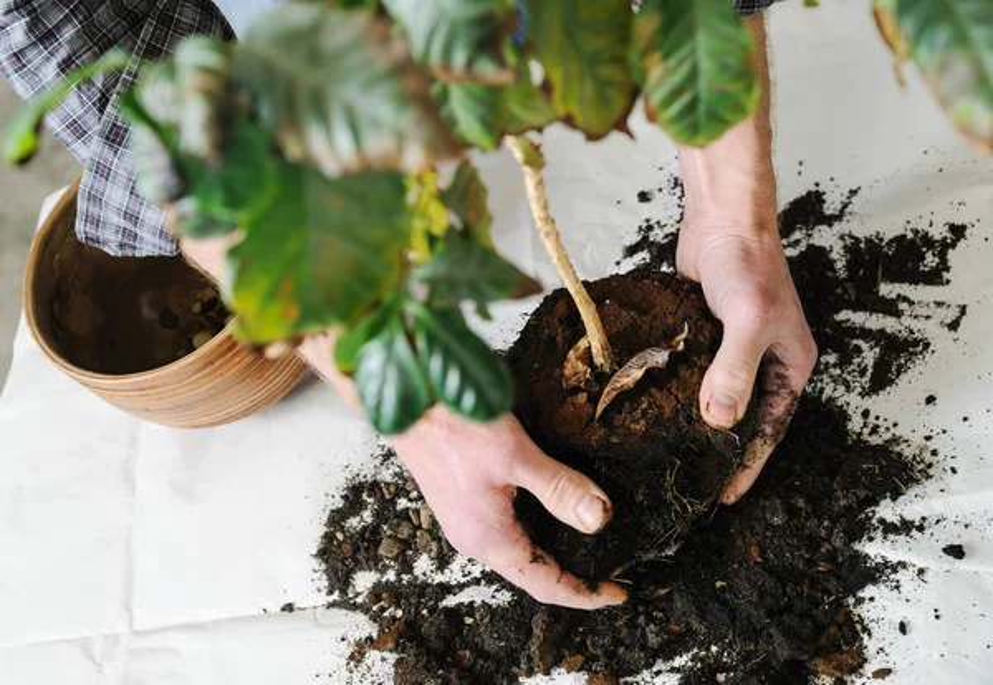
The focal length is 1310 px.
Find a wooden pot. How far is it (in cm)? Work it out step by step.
Location: (133, 335)
Edge pixels: (30, 258), (259, 411)
Apparent size = sqrt((259 - 30)**2 + (411 - 258)**2) = 275 px
Physical size ~ 16.6 cm
Distance from the camera = focal length * physical size / apparent size = 1310 * 16.6 / 275 = 79.1 cm
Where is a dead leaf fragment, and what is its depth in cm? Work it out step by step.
Location: (639, 369)
Edge pixels: (596, 407), (689, 330)
Apparent size = sqrt((689 - 596)**2 + (407 - 330)**2) = 121 px
Physical size ~ 5.8 cm
Distance from the camera = focal length * physical size / apparent size = 1310 * 5.8 / 121 = 62.8 cm
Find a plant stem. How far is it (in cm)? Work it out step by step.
Location: (563, 260)
Edge pixels: (510, 136), (609, 371)
Apparent size = sqrt((609 - 510)**2 + (371 - 136)**2) = 255 px
Physical size ~ 11.5 cm
Distance from the camera = focal length * physical size / apparent size = 1310 * 11.5 / 255 = 59.1 cm
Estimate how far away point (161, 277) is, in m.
0.86
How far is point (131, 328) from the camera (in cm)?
84.1
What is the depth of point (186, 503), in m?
0.80
